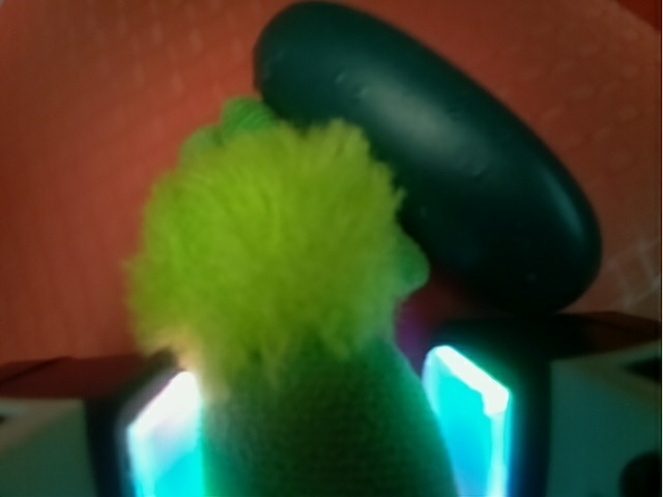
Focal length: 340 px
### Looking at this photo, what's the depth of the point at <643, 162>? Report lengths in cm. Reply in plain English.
From the lens, the point at <643, 162> is about 6.7 centimeters away.

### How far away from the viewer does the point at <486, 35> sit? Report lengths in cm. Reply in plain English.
Measured from the camera, the point at <486, 35> is 7.4 centimeters away.

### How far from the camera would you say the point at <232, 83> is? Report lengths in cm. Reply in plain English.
The point at <232, 83> sits 8.1 centimeters from the camera.

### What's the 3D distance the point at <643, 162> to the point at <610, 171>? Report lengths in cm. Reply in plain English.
Taking depth into account, the point at <643, 162> and the point at <610, 171> are 0.9 centimeters apart.

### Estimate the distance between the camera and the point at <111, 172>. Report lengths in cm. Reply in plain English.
The camera is separated from the point at <111, 172> by 8.3 centimeters.

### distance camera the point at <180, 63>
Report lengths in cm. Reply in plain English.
The point at <180, 63> is at a depth of 8.3 centimeters.

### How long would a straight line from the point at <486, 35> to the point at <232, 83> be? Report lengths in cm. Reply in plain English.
Taking depth into account, the point at <486, 35> and the point at <232, 83> are 6.0 centimeters apart.

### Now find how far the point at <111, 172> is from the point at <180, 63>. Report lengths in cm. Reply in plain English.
Measured in 3D, the distance from the point at <180, 63> to the point at <111, 172> is 3.2 centimeters.

